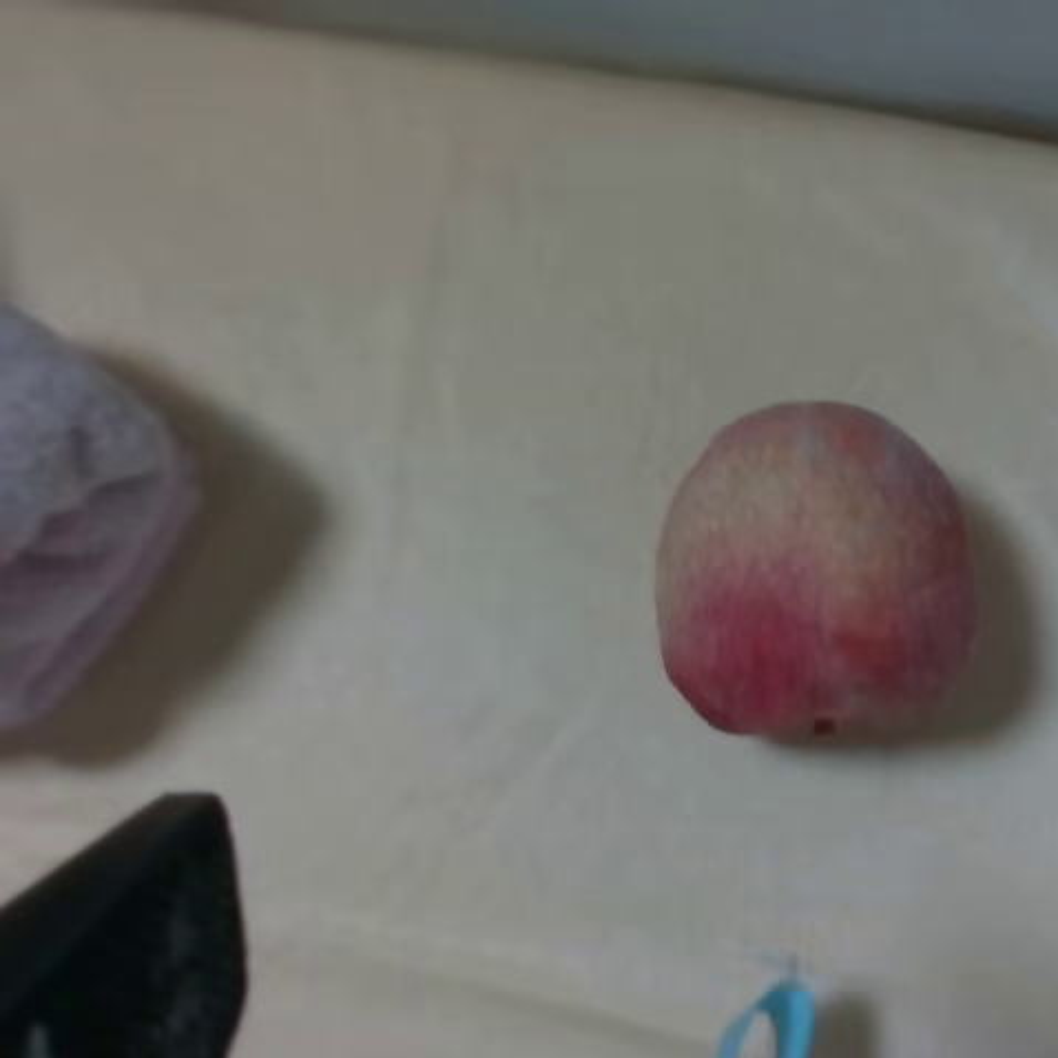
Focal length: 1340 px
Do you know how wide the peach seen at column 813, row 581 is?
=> ~6.2 centimetres
